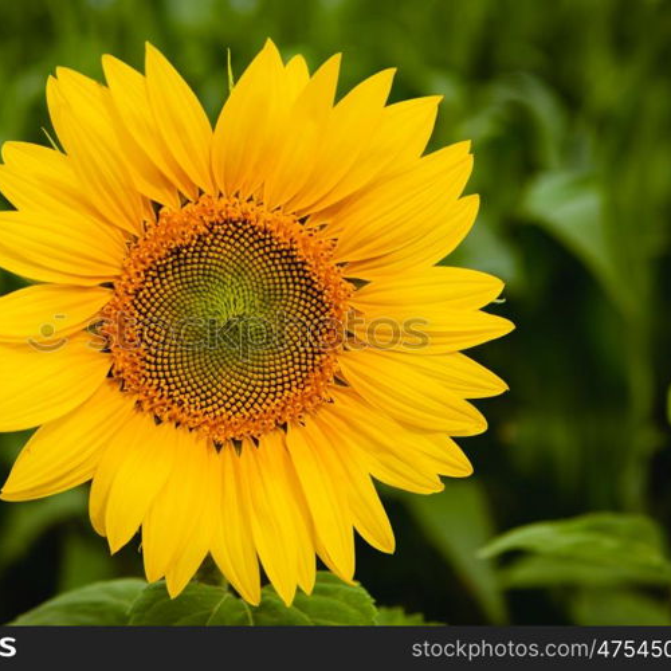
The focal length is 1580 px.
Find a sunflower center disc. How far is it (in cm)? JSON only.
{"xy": [227, 318], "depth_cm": 54.0}
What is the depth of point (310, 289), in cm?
52.9
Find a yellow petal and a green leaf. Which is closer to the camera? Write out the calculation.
Yellow petal: at (270, 525), depth ≈ 51.6 cm
Green leaf: at (588, 550), depth ≈ 62.1 cm
Comparison: 51.6 < 62.1
Closer to the camera: yellow petal
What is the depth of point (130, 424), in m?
0.53
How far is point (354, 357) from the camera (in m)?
0.53
